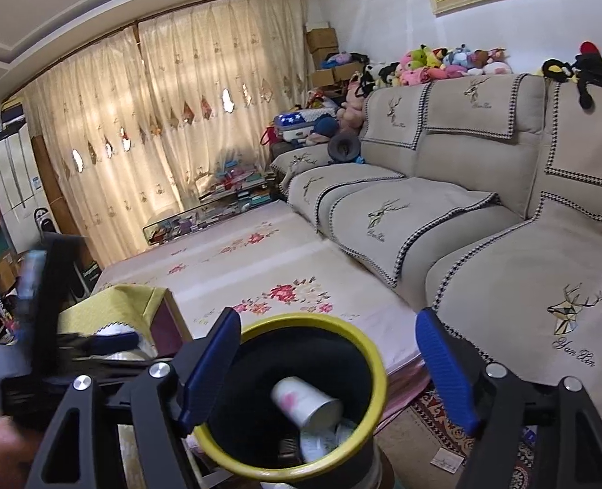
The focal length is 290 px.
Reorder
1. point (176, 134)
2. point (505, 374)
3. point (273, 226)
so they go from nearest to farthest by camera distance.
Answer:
1. point (505, 374)
2. point (273, 226)
3. point (176, 134)

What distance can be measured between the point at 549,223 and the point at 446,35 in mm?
1277

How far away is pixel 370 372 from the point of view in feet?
0.976

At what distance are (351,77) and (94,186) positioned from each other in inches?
101.31

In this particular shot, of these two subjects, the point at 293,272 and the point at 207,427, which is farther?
the point at 293,272

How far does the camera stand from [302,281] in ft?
4.372

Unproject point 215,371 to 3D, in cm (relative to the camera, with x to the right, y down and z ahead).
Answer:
(-2.9, 4.2, 8.7)

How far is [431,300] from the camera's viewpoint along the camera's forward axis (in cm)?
76.6

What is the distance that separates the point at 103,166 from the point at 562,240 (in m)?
3.259

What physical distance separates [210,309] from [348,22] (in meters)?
2.542

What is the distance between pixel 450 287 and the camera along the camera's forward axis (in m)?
0.679

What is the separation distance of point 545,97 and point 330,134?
159.6cm

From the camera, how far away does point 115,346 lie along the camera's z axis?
0.221 meters

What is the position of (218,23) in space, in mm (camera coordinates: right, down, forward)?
(-848, -2082, 2082)

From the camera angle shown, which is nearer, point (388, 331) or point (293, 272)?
point (388, 331)

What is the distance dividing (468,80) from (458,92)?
84mm

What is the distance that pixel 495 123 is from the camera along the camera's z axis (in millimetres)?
934

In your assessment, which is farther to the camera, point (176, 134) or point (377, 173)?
point (176, 134)

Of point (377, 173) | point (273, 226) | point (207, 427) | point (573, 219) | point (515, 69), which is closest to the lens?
point (207, 427)

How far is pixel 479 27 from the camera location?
0.976m

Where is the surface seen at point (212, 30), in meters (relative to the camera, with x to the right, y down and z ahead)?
(-0.896, -2.008, 2.103)

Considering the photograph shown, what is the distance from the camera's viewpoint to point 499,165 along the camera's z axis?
0.951 meters

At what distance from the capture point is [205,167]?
2696mm
